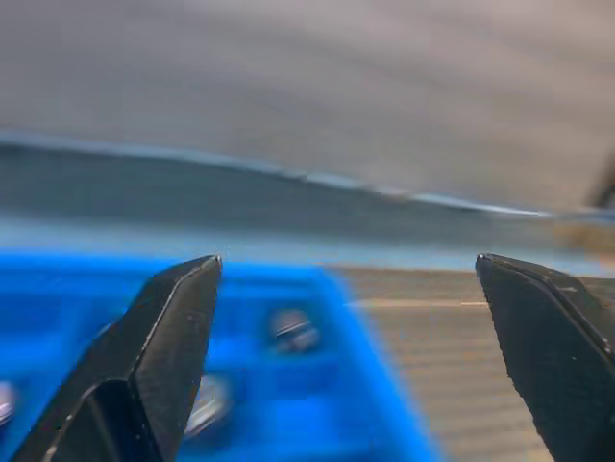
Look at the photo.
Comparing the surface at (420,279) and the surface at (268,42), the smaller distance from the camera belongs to the surface at (420,279).
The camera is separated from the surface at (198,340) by 8 cm.
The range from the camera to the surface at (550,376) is 7 cm.
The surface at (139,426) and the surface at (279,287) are 20 cm apart.
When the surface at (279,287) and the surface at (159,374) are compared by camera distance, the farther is the surface at (279,287).
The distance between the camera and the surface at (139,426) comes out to 6 cm.
